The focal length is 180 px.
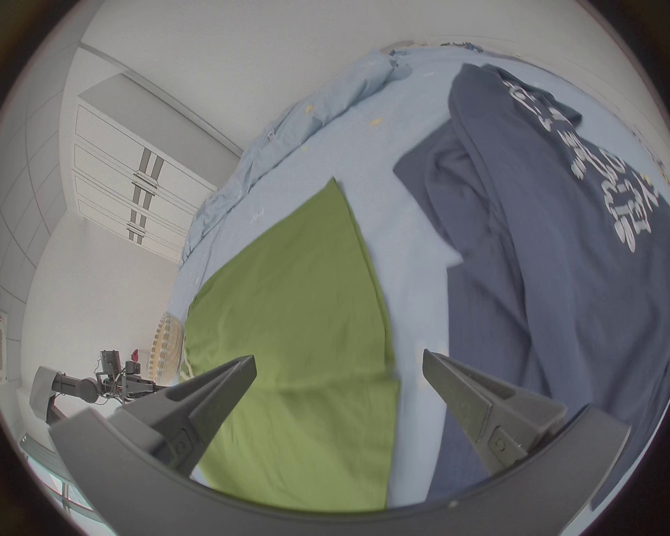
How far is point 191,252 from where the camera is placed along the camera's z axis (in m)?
0.936

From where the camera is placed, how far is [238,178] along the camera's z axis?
1.930 feet

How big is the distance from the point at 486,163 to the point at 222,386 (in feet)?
0.746

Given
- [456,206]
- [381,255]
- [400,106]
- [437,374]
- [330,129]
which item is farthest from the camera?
[330,129]

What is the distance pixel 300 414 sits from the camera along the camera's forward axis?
0.457 feet

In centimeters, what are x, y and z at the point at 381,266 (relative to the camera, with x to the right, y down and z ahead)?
(4.5, -0.2, 16.7)

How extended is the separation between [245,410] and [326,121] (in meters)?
0.649

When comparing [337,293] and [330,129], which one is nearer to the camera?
[337,293]

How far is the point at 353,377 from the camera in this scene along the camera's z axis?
0.395 feet

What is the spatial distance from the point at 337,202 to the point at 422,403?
0.780 ft

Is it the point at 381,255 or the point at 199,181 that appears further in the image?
the point at 199,181

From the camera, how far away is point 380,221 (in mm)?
189

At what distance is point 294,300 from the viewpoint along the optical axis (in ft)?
0.668

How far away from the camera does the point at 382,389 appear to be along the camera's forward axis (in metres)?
0.109

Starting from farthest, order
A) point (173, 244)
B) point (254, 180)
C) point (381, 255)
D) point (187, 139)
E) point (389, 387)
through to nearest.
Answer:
point (173, 244), point (187, 139), point (254, 180), point (381, 255), point (389, 387)

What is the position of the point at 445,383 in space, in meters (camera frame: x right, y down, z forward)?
(0.049, 0.051, 0.064)

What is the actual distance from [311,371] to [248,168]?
671 millimetres

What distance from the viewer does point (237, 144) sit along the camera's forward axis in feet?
4.237

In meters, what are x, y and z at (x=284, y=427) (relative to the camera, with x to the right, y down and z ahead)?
(-0.052, 0.167, 0.147)

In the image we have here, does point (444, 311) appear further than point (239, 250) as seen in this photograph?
No

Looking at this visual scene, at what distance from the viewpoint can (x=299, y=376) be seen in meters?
0.139

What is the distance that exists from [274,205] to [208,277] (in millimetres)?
324

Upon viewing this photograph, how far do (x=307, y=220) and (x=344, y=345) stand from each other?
0.189 metres
